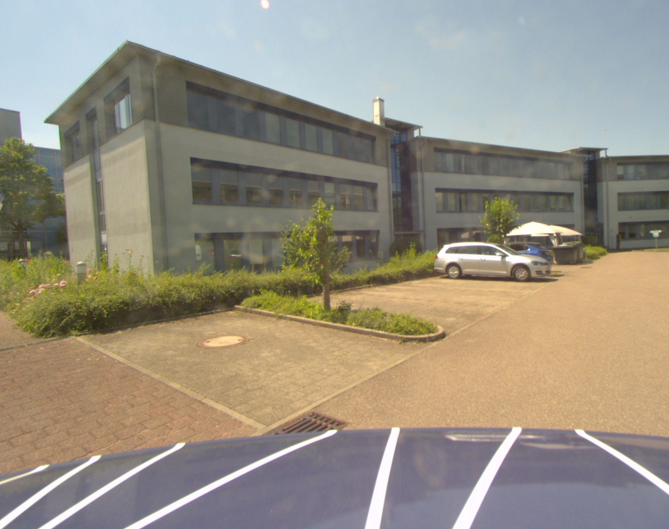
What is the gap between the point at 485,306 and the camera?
333 inches

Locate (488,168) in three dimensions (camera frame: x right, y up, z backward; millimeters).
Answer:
(13588, 8353, -29072)

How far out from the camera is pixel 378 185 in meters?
24.4

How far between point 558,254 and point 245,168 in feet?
57.7

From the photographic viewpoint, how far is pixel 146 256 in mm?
15722

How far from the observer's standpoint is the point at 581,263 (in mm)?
18286

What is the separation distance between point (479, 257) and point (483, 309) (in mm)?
5472

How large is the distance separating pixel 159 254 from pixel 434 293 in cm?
1097

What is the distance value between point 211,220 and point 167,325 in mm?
9498

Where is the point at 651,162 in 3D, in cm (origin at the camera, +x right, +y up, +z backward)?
(3389, 1088, -3257)

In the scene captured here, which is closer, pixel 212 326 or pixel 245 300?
pixel 212 326

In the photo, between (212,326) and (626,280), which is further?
(626,280)

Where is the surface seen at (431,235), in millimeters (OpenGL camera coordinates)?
(7843, 2331, -27353)

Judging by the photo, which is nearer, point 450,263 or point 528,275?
point 528,275

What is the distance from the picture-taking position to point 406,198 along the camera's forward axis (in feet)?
92.2

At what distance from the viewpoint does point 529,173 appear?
30634 mm

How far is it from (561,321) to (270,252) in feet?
48.5

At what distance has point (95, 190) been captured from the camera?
2087cm

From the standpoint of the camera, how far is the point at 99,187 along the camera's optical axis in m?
21.0

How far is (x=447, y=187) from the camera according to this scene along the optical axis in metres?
27.6

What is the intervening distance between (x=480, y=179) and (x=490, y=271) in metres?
18.8

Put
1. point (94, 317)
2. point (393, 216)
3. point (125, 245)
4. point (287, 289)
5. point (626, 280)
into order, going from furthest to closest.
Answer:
1. point (393, 216)
2. point (125, 245)
3. point (626, 280)
4. point (287, 289)
5. point (94, 317)

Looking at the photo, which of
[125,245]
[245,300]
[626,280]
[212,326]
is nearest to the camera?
[212,326]
